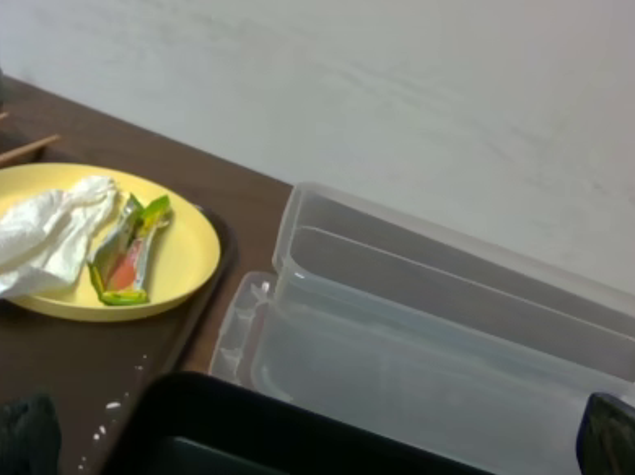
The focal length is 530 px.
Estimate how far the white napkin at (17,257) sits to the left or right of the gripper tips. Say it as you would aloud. eighteen centimetres to the left
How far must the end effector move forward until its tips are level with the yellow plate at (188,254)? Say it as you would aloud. thirty centimetres
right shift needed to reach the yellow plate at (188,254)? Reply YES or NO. NO
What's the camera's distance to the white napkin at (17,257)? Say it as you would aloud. thirty-three centimetres
